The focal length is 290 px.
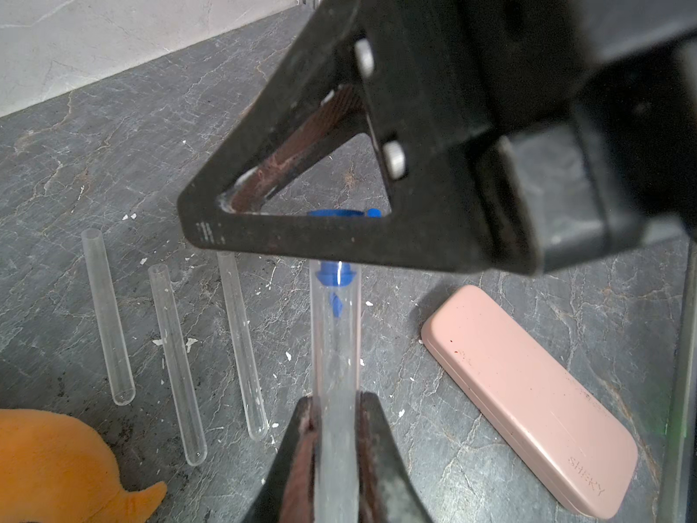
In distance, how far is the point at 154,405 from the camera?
0.217 m

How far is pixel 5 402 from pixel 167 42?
0.457 m

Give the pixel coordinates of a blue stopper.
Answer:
[334,275]

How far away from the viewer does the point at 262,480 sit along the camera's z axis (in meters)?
0.208

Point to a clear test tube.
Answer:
[336, 344]

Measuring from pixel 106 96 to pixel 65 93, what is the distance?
0.169 feet

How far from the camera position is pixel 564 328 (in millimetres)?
301

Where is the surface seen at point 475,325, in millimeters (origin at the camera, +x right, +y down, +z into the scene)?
(107, 50, 254)

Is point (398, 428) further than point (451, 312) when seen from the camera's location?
No

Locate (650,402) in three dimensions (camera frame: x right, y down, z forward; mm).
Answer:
(272, 119, 279)

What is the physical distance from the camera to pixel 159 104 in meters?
0.361

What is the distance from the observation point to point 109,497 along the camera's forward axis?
17.7 cm

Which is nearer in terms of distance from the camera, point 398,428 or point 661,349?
point 398,428

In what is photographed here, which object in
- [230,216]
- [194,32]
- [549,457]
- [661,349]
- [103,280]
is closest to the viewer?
[230,216]

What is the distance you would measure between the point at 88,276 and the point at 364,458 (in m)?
0.297

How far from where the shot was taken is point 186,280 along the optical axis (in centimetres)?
26.3

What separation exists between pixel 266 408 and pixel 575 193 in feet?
0.784

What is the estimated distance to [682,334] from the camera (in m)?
0.318

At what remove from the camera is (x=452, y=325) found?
25.1 centimetres
